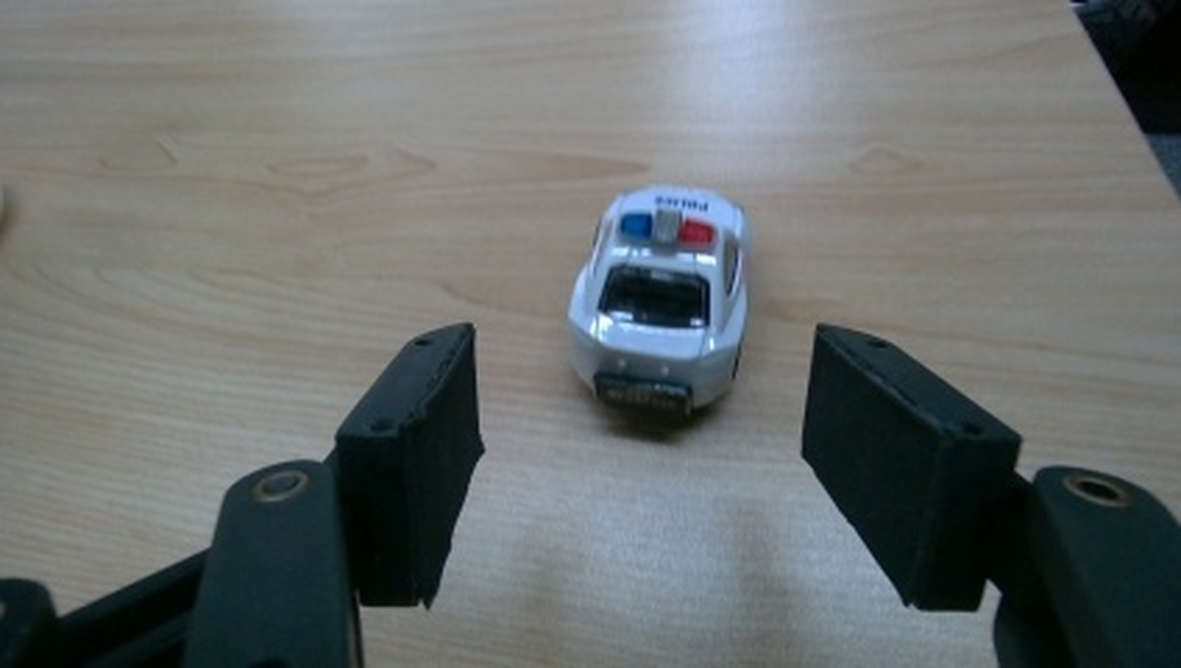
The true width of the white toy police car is 0.04 m.
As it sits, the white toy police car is 0.04 m tall.
